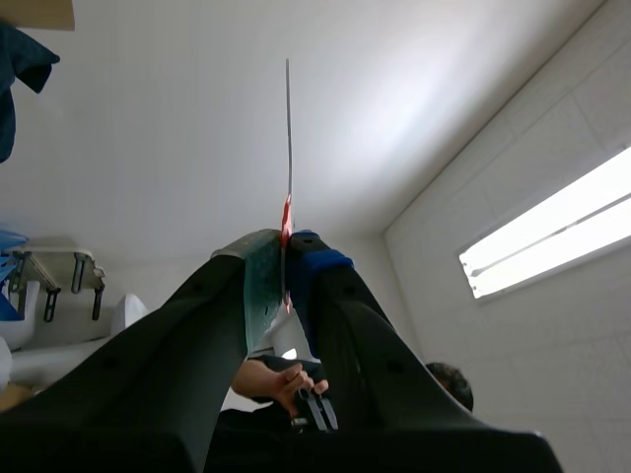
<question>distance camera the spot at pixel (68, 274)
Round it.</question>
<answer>~7 feet</answer>
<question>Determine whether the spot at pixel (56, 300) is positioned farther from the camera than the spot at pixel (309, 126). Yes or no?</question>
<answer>yes</answer>
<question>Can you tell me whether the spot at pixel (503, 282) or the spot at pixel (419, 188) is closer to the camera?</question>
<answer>the spot at pixel (503, 282)</answer>
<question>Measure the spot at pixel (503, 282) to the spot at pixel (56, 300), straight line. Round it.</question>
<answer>~8 feet</answer>
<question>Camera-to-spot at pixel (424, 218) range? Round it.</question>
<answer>~8 feet</answer>
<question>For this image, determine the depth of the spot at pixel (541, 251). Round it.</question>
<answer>~5 feet</answer>
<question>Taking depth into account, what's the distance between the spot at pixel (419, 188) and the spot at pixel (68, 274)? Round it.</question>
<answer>~7 feet</answer>
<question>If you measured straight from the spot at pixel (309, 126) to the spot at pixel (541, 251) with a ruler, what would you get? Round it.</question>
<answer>~4 feet</answer>
